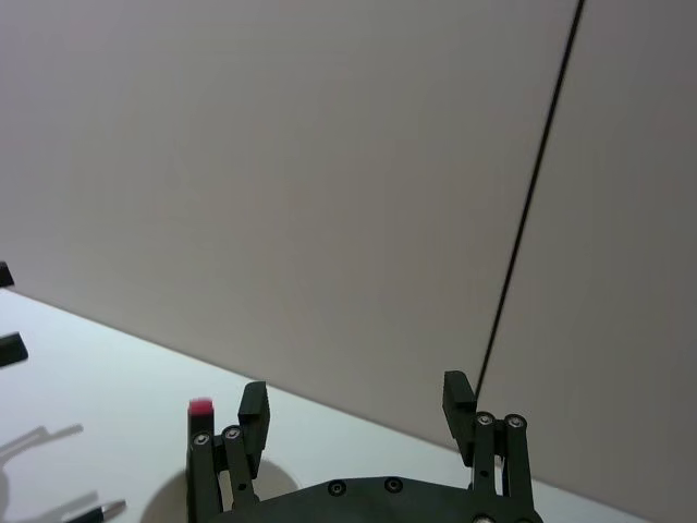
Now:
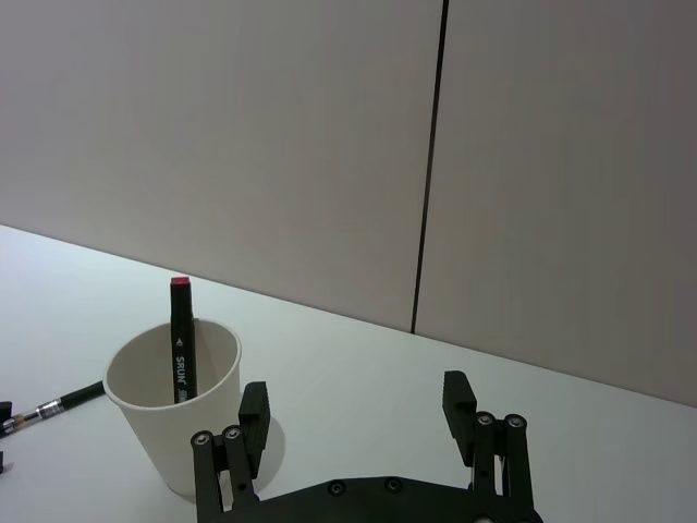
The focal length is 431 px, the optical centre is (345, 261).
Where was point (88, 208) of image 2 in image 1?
[94, 276]
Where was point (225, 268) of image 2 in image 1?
[246, 358]
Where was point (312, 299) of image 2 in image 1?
[346, 403]
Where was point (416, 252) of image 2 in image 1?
[483, 367]
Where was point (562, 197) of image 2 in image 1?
[669, 328]
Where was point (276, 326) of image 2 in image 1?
[305, 435]
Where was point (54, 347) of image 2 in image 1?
[36, 448]
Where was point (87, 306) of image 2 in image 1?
[80, 394]
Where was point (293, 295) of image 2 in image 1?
[324, 397]
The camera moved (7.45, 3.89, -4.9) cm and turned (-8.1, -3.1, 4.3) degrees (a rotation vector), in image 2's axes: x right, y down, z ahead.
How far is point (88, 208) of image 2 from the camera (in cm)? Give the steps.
Match in image 1: (94, 276)
Lens distortion: small
Without the rotation = (94, 276) rotated by (8.1, 3.1, -4.3) degrees = (123, 233)
Disparity in x = 123 - 88 = 35 px
Pixels from centre = 123 - 345 = -222 px
Depth = (focal length · move right - pixels from centre · move ahead) / disparity = (431 · 7.45 - (-222) · (-4.9)) / 35 = (3210.95 - 1087.8) / 35 = 2123.15 / 35 = 60.7 cm
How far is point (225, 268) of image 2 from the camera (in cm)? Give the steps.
Match in image 1: (246, 358)
Lens distortion: small
Without the rotation = (246, 358) rotated by (8.1, 3.1, -4.3) degrees = (277, 301)
Disparity in x = 277 - 225 = 52 px
Pixels from centre = 277 - 345 = -68 px
Depth = (focal length · move right - pixels from centre · move ahead) / disparity = (431 · 7.45 - (-68) · (-4.9)) / 52 = (3210.95 - 333.2) / 52 = 2877.75 / 52 = 55.3 cm
